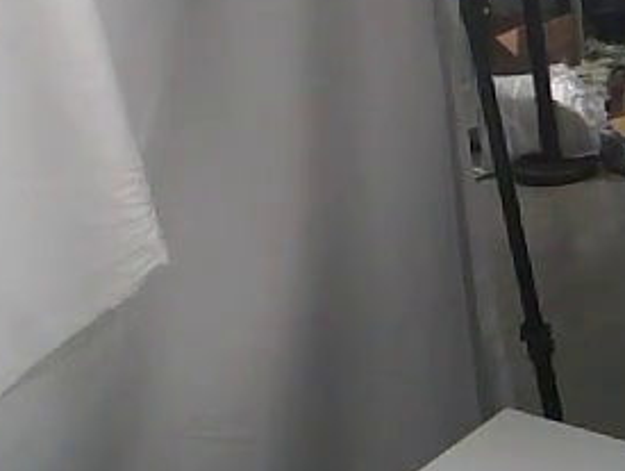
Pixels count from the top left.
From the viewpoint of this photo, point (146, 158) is 92.2 cm away.
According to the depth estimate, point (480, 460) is 92.3 cm from the camera.
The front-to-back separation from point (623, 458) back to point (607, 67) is 253.3 cm.
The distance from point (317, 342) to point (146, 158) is 25.8 cm.
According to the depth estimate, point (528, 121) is 337.0 cm from the camera.
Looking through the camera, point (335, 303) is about 107.0 cm away.
